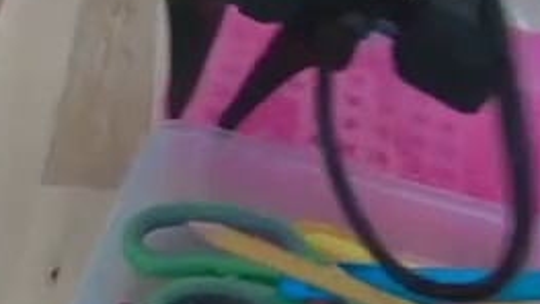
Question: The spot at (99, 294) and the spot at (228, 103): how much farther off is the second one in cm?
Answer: 4.7 cm

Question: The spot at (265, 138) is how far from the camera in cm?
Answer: 29.7 cm

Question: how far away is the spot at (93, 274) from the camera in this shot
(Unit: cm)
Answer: 25.9 cm

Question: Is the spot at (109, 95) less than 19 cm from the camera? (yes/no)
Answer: no

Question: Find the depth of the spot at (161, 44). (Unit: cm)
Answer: 38.8 cm

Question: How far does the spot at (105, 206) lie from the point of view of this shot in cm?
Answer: 28.6 cm

